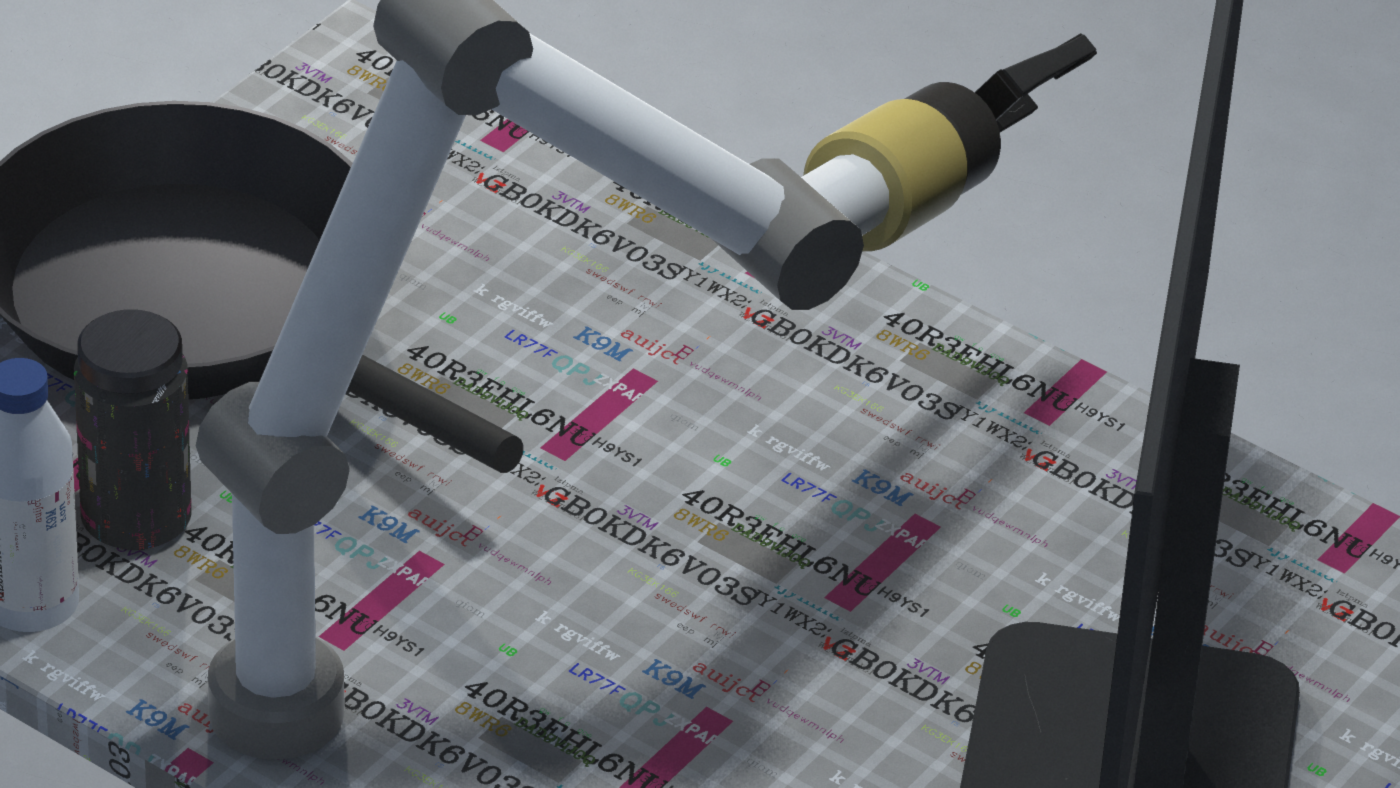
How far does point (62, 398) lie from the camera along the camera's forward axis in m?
3.179

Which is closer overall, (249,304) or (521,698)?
(521,698)

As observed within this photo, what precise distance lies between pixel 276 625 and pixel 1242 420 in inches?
56.02

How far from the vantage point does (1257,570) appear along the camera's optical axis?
3110mm

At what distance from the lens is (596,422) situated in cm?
318.1

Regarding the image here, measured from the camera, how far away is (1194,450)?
2779 millimetres

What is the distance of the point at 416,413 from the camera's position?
10.151ft

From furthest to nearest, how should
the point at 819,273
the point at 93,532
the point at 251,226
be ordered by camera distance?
the point at 251,226 > the point at 93,532 > the point at 819,273

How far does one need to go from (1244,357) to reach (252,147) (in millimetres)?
1163

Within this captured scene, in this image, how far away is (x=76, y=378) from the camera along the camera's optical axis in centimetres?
302.5

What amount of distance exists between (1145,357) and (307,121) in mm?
1050

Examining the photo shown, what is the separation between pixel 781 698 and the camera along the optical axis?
3020 millimetres

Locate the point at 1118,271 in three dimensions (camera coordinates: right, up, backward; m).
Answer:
(0.321, 0.094, -4.321)

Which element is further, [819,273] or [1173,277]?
[819,273]

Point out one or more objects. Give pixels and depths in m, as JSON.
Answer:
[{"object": "bottle", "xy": [35, 504], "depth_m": 2.976}]

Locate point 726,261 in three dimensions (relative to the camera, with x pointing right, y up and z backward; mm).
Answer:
(15, 77, -3292)

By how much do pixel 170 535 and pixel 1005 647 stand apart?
46.1cm

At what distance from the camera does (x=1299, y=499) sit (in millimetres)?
3155
